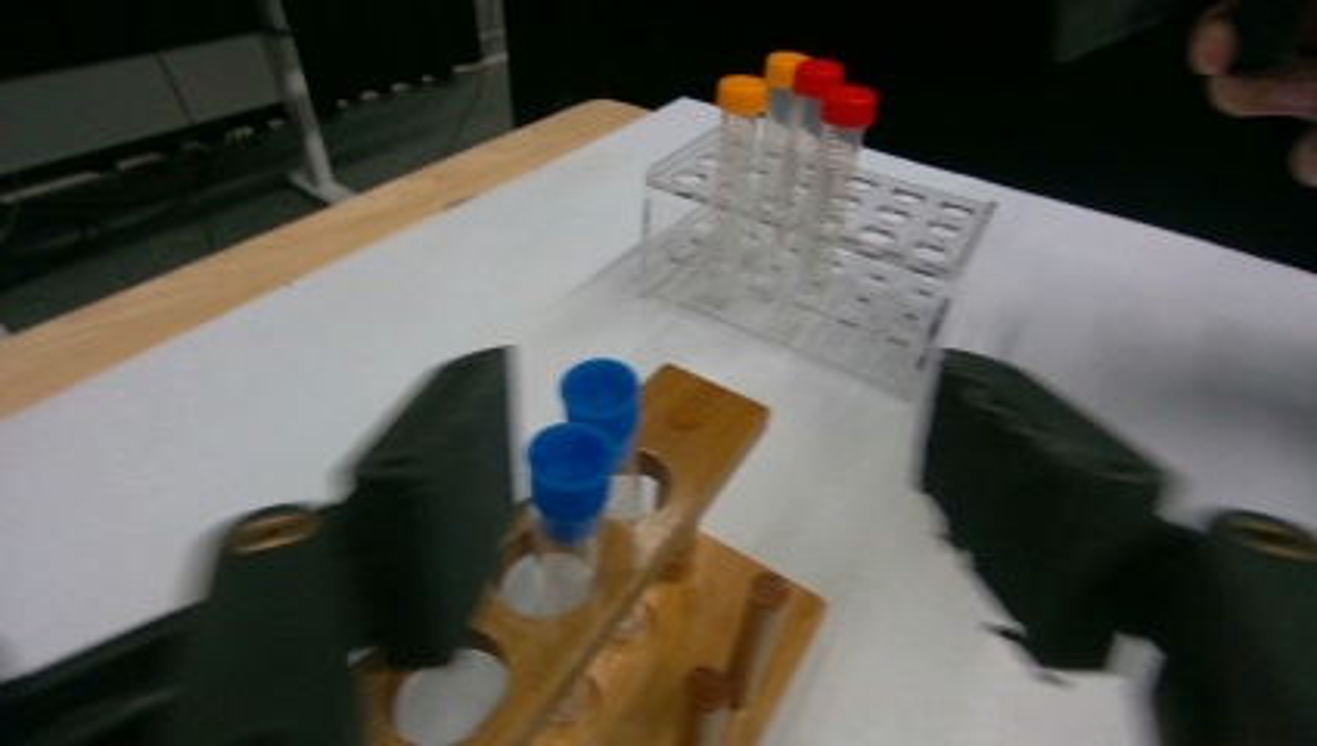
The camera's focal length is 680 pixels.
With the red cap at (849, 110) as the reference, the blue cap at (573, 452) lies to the left in the picture.
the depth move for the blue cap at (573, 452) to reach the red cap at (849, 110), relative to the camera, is farther
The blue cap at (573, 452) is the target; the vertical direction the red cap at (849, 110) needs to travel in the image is down.
